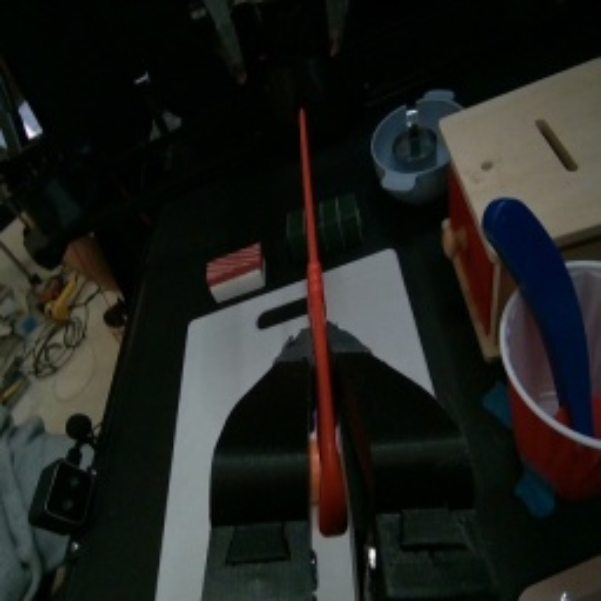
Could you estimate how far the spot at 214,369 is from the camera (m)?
0.465 meters.

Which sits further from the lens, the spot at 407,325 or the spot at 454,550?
The spot at 407,325.

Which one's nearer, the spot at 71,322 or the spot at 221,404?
The spot at 221,404.

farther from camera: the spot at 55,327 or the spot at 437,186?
The spot at 55,327.

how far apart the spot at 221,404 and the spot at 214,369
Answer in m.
0.046 meters.

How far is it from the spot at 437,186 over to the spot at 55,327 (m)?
2.510 meters.

